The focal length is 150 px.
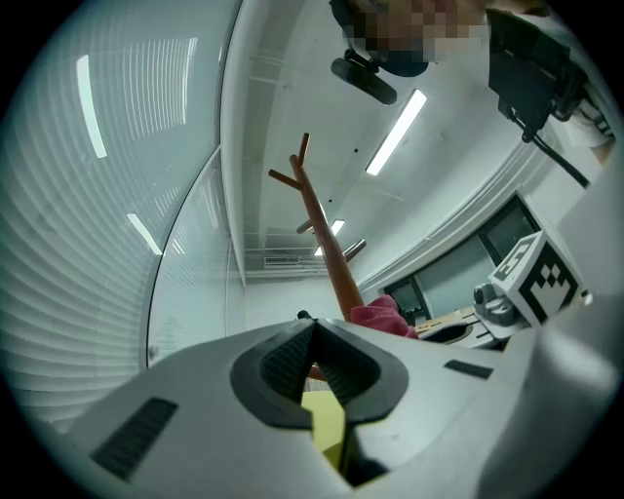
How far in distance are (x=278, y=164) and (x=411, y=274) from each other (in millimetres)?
3601

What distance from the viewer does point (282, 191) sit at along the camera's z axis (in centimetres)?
220.5

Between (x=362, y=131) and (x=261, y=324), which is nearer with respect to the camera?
(x=362, y=131)

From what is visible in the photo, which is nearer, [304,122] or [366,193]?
[304,122]

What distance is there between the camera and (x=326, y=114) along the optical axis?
1.38 m

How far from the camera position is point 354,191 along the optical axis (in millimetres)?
2422

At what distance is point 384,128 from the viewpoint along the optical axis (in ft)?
5.13

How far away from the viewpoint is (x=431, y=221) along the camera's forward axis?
213.6 cm

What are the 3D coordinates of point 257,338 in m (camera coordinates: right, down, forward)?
(-0.029, 0.048, 0.070)

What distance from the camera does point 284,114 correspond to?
1.31m

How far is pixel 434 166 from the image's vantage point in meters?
1.87

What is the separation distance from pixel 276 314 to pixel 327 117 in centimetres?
362.2

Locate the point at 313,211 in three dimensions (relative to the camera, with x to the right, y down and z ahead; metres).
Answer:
(0.003, -0.074, 0.279)

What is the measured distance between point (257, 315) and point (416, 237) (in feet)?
11.78

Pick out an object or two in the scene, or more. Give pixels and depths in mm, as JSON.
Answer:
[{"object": "pole", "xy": [327, 245], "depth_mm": 235}]

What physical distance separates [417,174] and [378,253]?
71.72 inches

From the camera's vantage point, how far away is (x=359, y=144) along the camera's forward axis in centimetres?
176.0

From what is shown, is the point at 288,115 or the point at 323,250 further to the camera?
the point at 288,115
